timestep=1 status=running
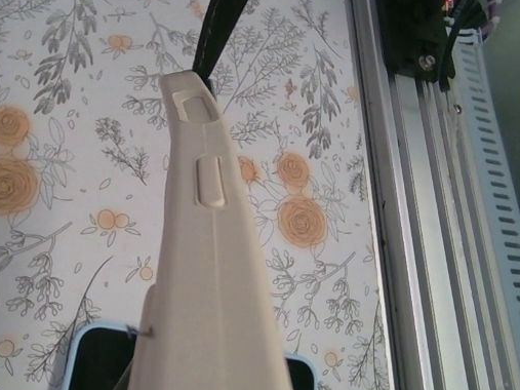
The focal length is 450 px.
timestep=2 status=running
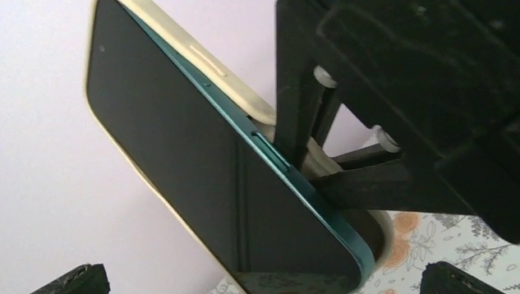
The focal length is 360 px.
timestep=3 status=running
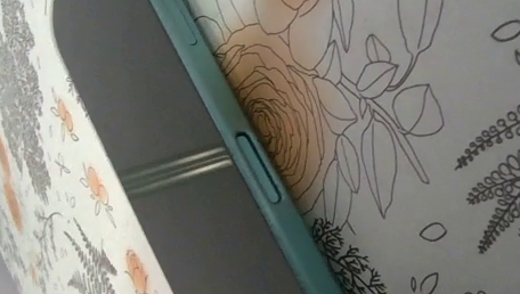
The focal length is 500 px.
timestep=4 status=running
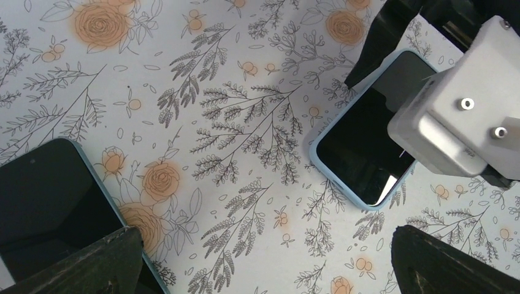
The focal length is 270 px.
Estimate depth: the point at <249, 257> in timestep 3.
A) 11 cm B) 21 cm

A

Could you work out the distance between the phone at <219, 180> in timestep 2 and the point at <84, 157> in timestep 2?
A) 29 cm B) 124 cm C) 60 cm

A

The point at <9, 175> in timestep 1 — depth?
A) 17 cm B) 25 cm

B

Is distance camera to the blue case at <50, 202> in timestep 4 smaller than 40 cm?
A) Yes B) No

A

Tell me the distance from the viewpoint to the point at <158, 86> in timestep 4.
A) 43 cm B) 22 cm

B

